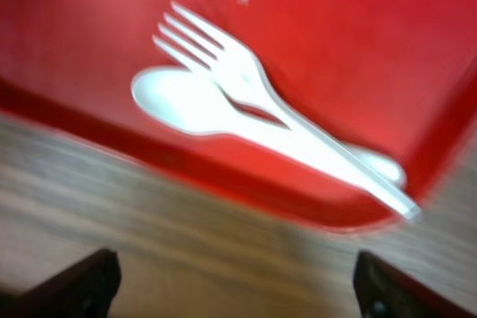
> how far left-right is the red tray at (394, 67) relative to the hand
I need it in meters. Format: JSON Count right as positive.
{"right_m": 0.084}
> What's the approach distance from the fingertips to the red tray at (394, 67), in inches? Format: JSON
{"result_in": 3.4}
